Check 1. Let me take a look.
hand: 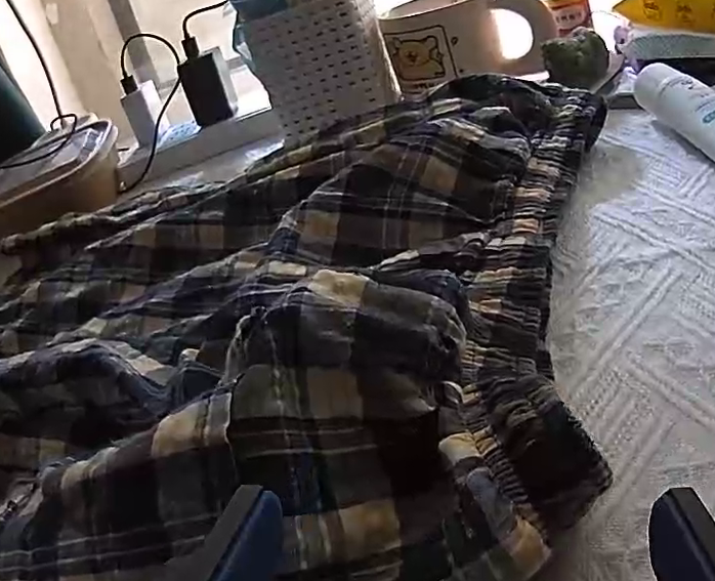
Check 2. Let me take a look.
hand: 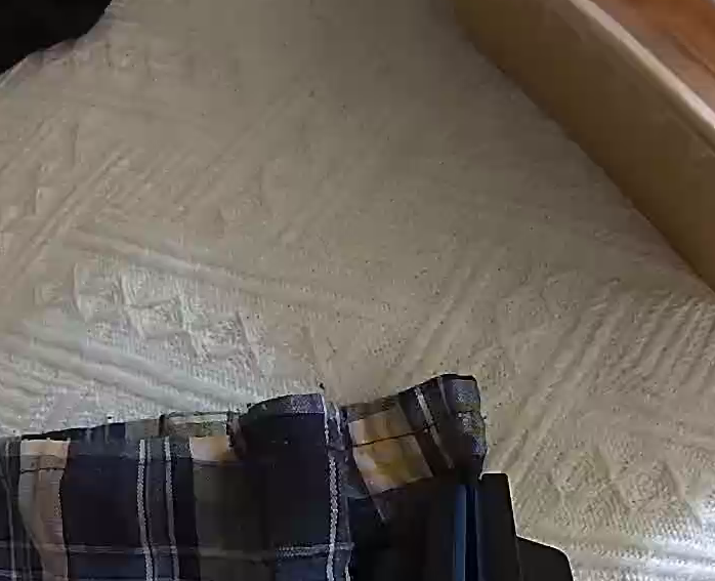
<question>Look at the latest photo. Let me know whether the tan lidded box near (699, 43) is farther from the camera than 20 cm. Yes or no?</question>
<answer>No.</answer>
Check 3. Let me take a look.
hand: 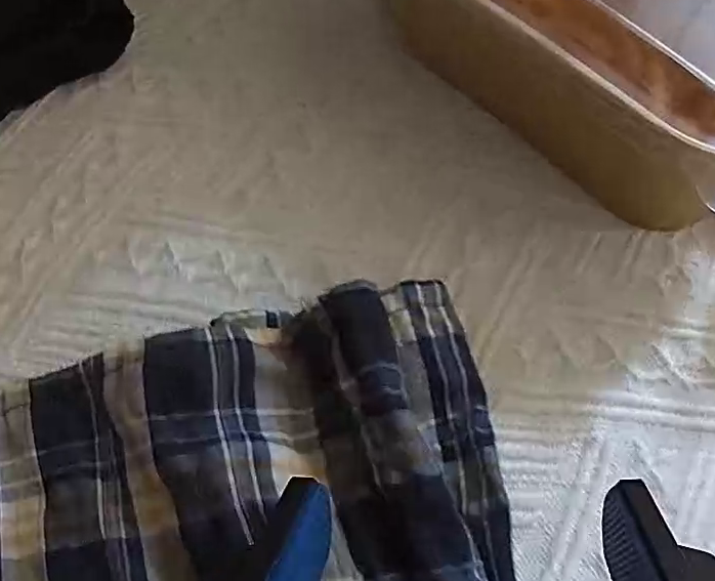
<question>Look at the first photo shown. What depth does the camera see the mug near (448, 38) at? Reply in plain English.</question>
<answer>It's about 44.9 cm away.</answer>
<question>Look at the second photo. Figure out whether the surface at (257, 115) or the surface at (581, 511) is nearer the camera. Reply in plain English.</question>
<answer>The surface at (581, 511) is the nearer one.</answer>
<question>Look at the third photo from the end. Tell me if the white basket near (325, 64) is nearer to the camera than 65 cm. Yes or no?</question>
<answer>Yes.</answer>
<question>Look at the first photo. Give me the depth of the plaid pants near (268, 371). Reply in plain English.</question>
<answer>The camera is 17.0 cm from the plaid pants near (268, 371).</answer>
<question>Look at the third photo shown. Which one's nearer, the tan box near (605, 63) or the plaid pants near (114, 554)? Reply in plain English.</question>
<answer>The plaid pants sit closer.</answer>
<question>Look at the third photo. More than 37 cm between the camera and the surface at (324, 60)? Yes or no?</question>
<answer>No.</answer>
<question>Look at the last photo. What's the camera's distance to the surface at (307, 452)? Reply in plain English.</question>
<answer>Maybe 14.9 cm.</answer>
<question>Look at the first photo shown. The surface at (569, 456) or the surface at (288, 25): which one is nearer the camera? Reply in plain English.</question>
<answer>The surface at (569, 456) sits closer.</answer>
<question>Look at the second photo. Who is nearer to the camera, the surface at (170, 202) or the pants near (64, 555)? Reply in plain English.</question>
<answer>Should be the pants near (64, 555).</answer>
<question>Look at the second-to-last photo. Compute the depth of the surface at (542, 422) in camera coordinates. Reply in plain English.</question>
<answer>Estimated at 13.2 cm.</answer>
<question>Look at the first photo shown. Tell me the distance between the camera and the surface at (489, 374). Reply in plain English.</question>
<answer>Somewhere near 18.1 cm.</answer>
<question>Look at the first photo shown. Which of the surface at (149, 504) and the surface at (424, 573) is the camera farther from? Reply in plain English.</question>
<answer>Probably the surface at (149, 504).</answer>
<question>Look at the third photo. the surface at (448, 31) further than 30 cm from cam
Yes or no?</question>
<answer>No.</answer>
